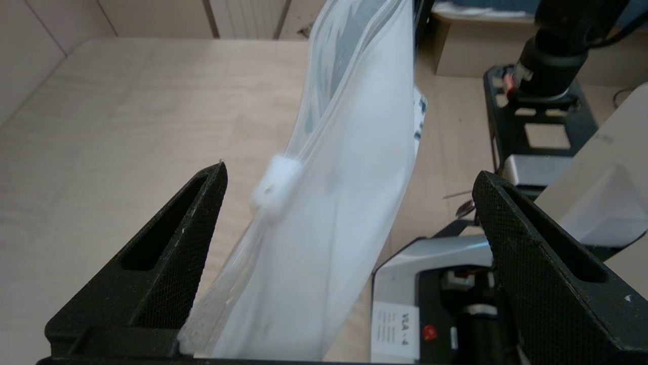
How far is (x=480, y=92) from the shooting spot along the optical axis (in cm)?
144.1

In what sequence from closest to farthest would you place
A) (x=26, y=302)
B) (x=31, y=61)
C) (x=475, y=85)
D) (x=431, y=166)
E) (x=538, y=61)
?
(x=26, y=302) → (x=31, y=61) → (x=538, y=61) → (x=431, y=166) → (x=475, y=85)

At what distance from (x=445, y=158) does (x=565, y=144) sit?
0.749 metres

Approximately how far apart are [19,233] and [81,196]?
0.048 meters

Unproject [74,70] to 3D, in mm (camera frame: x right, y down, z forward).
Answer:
(-292, -137, 383)

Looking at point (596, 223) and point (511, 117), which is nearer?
point (596, 223)

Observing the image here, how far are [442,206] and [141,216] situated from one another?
1008mm

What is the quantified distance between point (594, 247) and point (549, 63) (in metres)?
0.264

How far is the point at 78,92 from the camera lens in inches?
14.08

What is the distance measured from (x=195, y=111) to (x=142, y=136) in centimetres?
5.6

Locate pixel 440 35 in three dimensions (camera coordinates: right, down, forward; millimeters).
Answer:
(495, -642, 1393)

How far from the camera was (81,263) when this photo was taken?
0.240 metres

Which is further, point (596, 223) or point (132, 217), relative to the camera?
point (596, 223)

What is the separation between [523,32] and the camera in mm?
1238

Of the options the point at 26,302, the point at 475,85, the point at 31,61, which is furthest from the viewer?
the point at 475,85

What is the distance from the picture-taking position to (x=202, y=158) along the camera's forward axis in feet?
0.973

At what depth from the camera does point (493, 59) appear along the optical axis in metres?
1.372

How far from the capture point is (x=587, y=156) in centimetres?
29.3

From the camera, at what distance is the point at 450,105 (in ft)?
4.558

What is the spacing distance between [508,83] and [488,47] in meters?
0.945

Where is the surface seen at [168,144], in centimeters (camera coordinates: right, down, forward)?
(-14.5, -4.0, 30.8)

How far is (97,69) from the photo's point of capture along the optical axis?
0.383m

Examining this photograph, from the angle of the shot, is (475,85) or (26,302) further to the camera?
(475,85)
